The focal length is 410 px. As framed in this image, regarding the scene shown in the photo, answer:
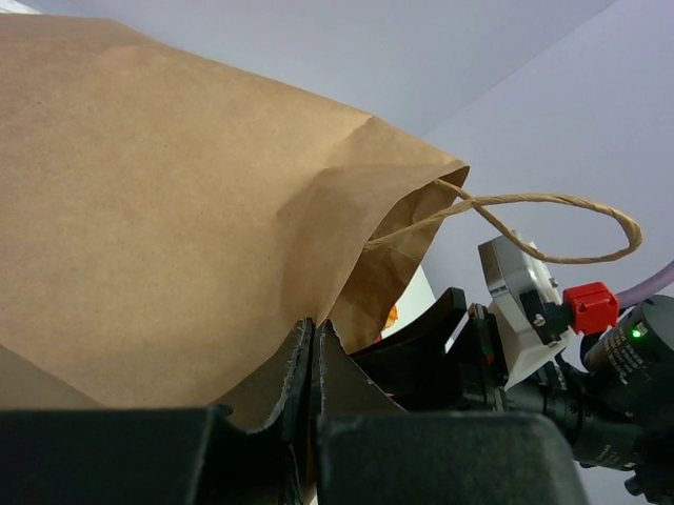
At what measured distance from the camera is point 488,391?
212 mm

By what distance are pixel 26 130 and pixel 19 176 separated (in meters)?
0.02

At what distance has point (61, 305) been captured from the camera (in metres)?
0.14

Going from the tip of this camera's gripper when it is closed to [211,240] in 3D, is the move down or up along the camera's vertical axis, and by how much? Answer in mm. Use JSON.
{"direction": "up", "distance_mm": 31}

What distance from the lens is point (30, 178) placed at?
0.503 ft

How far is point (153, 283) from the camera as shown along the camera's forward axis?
155mm

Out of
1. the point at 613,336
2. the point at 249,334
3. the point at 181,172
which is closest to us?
the point at 249,334

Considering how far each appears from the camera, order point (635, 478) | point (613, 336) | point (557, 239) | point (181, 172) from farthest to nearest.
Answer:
1. point (557, 239)
2. point (635, 478)
3. point (613, 336)
4. point (181, 172)

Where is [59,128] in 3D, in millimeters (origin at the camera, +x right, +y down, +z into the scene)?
(-116, -52, 166)

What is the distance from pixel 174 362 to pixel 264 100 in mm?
134

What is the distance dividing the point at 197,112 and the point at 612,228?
0.81 meters

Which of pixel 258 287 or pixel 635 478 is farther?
pixel 635 478

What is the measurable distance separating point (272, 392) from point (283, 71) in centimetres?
64.9

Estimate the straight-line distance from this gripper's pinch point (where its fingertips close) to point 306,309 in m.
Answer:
0.008

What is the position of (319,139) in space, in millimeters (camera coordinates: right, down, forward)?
(-12, -60, 211)

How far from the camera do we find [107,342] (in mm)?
141

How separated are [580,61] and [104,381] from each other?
37.80 inches

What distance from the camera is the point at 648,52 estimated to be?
74.0 centimetres

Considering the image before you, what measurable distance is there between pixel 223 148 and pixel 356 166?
64 mm

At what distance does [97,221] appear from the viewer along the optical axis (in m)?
0.16

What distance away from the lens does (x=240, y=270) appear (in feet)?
0.56

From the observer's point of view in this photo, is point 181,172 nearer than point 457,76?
Yes

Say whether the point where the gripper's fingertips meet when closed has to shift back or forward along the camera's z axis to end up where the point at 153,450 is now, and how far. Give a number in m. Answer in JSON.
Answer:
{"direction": "back", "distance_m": 0.117}

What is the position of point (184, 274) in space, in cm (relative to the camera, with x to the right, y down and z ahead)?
(-6.2, 0.7, 16.1)

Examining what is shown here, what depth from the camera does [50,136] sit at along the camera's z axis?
0.16 m

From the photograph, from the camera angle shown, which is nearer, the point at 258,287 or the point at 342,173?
the point at 258,287

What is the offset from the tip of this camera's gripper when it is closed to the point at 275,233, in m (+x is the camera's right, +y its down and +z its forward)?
(-0.022, -0.035, 0.034)
